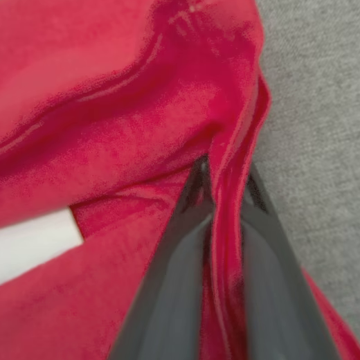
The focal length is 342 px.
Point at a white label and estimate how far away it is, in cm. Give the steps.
Pixel: (29, 243)
Opposite edges: (19, 223), (38, 265)
Apparent size = √((38 − 19)² + (265 − 223)²) = 46 px
Real size ≈ 1.3 cm
Depth = focal length × real size / apparent size = 342 × 1.3 / 46 = 9.7 cm
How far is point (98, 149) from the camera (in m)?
0.09
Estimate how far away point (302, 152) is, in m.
0.09
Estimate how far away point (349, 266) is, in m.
0.08
